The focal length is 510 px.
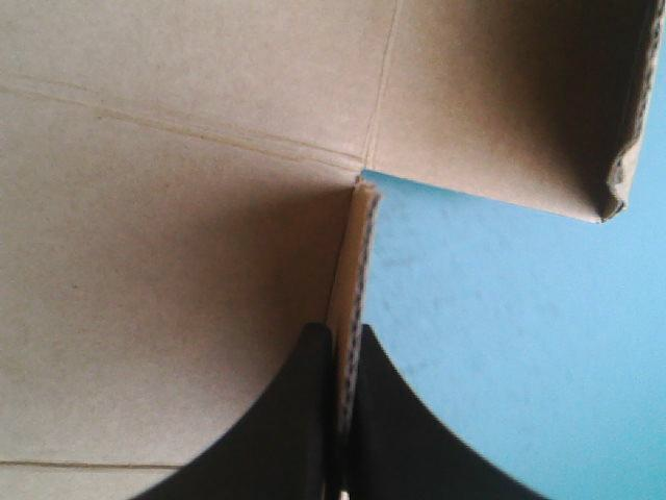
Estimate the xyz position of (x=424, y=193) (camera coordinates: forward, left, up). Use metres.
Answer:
(0.211, -0.038, 0.013)

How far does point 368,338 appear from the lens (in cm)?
11.0

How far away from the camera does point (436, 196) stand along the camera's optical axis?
0.214 metres

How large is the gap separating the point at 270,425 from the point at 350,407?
2.0cm

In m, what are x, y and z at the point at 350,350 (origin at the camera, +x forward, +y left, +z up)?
(0.103, -0.004, -0.025)

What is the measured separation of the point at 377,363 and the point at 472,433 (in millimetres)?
173

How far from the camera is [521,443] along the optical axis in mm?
260

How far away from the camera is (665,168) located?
26.3 cm

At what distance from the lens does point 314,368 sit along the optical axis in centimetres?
9.5

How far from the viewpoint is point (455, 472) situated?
65 mm

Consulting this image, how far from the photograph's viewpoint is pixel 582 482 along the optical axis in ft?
0.933

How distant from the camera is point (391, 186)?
0.204 meters

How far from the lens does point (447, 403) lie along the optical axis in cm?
23.6

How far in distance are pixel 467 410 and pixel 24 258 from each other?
19.4cm

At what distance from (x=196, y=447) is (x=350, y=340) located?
0.096 meters

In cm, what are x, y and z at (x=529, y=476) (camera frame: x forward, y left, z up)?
(26.6, -10.1, -12.8)
